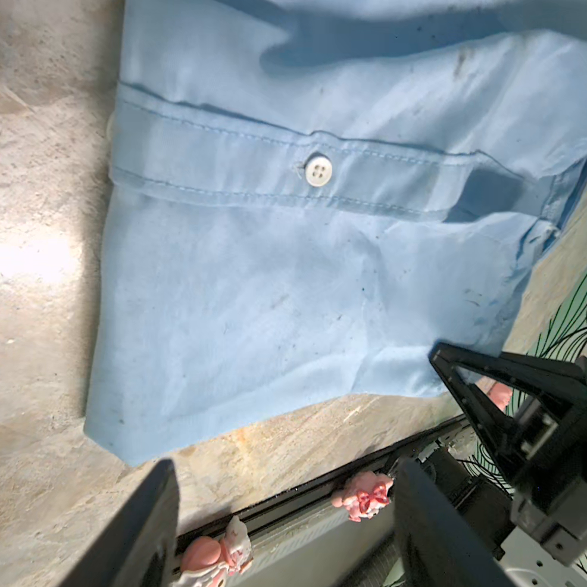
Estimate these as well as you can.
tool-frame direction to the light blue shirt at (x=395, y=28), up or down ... up
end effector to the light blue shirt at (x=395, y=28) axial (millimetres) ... 110
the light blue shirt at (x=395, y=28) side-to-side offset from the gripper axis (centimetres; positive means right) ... +4
